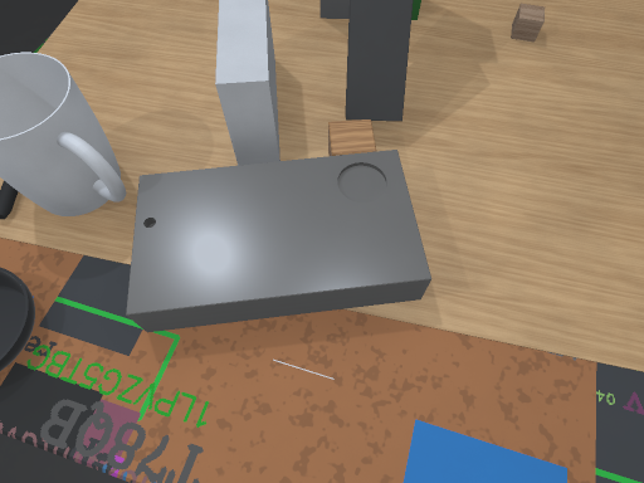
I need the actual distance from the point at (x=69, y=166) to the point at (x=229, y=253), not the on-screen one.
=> Approximately 0.121 metres.
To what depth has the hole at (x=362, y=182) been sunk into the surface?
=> Approximately 0.003 metres.
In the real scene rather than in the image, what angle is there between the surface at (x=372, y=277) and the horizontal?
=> Approximately 0°.
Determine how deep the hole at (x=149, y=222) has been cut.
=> Approximately 0.007 metres.
